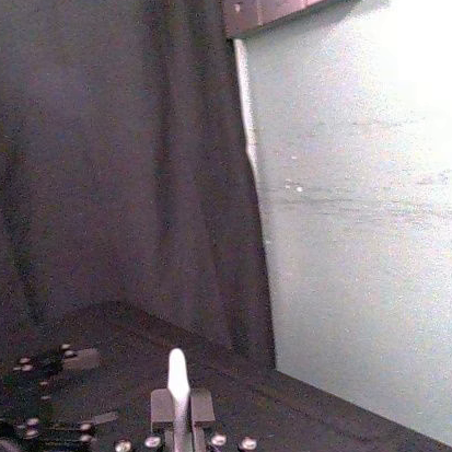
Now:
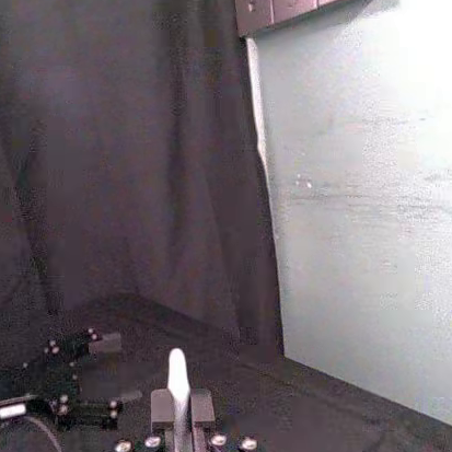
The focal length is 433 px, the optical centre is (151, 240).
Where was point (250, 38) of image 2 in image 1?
[237, 39]
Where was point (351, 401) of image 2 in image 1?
[340, 417]
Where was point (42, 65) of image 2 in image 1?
[25, 66]
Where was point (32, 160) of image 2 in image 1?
[15, 164]
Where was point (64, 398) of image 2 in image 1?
[32, 422]
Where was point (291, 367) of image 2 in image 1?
[282, 381]
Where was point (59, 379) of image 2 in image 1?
[29, 400]
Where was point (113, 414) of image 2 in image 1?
[84, 438]
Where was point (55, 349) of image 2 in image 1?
[26, 367]
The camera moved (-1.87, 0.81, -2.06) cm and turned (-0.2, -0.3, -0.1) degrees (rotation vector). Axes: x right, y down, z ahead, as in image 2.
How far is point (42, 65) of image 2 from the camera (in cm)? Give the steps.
Match in image 1: (25, 66)
Lens distortion: small
Without the rotation = (25, 66) rotated by (0.2, 0.3, 0.1) degrees = (28, 64)
Shift in x = 28 - 42 = -14 px
Pixels from centre = 28 - 151 = -123 px
Depth = (focal length * move right - pixels from centre * move ahead) / shift = (433 * (-1.87) - (-123) * (-2.06)) / (-14) = (-809.71 - 253.38) / (-14) = -1063.09 / (-14) = 75.9 cm
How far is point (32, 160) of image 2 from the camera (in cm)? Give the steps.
Match in image 1: (15, 164)
Lens distortion: small
Without the rotation = (15, 164) rotated by (0.2, 0.3, 0.1) degrees = (18, 162)
Shift in x = 18 - 32 = -14 px
Pixels from centre = 18 - 151 = -133 px
Depth = (focal length * move right - pixels from centre * move ahead) / shift = (433 * (-1.87) - (-133) * (-2.06)) / (-14) = (-809.71 - 273.98) / (-14) = -1083.69 / (-14) = 77.4 cm
